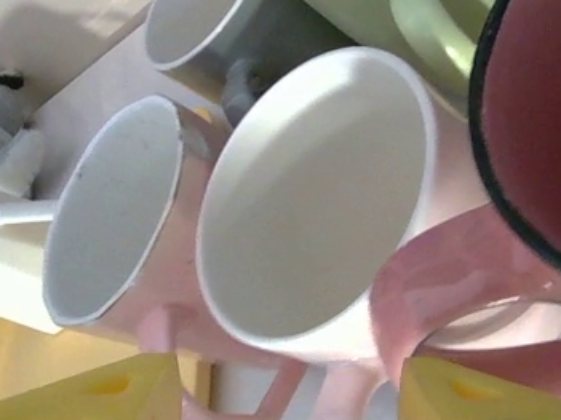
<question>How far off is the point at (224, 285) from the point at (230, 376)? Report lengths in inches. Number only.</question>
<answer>5.7</answer>
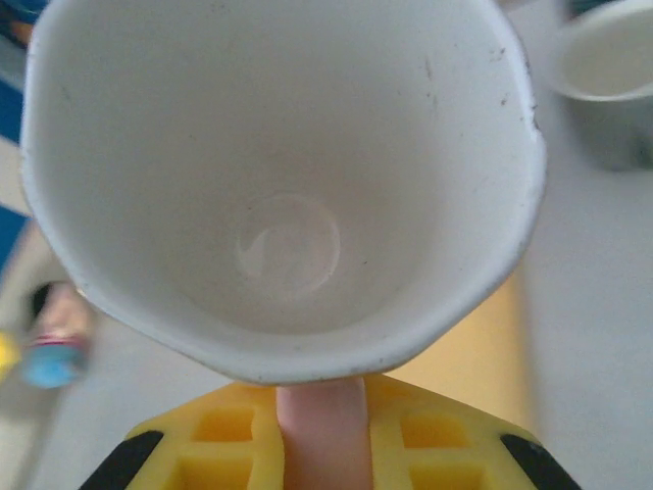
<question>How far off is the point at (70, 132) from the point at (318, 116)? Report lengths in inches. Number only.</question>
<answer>2.5</answer>
